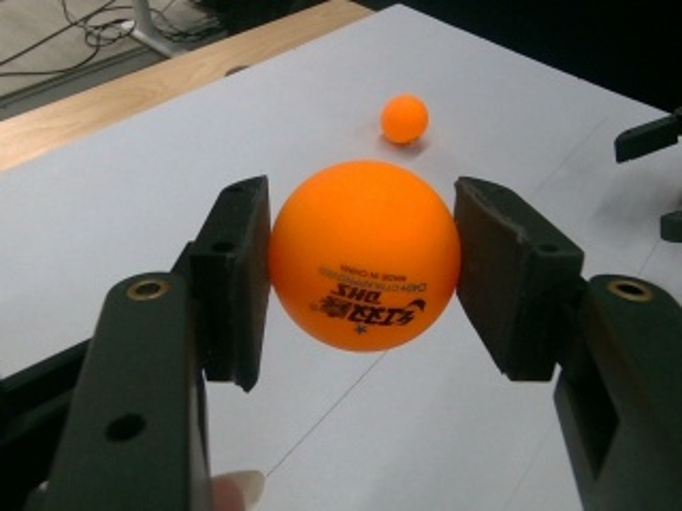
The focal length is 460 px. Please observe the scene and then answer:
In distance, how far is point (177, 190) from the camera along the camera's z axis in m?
0.341

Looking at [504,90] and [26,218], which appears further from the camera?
[504,90]

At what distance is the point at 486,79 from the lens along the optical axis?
1.635 feet

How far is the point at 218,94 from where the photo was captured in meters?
0.431

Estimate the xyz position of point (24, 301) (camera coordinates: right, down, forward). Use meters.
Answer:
(-0.187, 0.027, 0.267)

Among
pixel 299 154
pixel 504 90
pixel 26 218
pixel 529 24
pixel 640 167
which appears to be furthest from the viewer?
pixel 529 24

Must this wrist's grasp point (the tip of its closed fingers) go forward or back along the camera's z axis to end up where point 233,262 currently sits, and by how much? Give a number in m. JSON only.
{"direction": "back", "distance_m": 0.037}

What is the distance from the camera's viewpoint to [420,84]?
0.479m

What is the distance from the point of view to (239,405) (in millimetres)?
238

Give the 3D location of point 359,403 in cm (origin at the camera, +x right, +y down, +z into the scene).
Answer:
(1.0, 7.9, 24.6)

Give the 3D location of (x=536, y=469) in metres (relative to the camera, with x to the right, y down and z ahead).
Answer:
(0.098, 0.108, 0.233)

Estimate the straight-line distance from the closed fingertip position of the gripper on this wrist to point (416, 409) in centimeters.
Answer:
16.8

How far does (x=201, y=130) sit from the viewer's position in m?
0.392

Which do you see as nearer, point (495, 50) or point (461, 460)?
point (461, 460)

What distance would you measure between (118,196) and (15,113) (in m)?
1.578

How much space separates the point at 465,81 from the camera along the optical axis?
490mm

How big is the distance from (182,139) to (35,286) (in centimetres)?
16.7

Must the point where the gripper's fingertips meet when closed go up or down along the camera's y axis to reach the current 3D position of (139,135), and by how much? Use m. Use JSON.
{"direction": "up", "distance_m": 0.096}

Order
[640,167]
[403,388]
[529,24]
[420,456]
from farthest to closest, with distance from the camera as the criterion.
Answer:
[529,24]
[640,167]
[403,388]
[420,456]

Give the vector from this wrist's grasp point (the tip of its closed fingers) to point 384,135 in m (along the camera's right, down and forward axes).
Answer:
(0.036, -0.102, 0.303)

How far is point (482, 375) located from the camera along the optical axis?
26.4cm

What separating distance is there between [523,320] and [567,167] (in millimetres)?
379

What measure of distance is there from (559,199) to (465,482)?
0.247 metres

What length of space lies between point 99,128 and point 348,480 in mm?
377

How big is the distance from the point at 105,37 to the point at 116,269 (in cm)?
208.1

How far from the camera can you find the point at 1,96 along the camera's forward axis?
1.592 metres
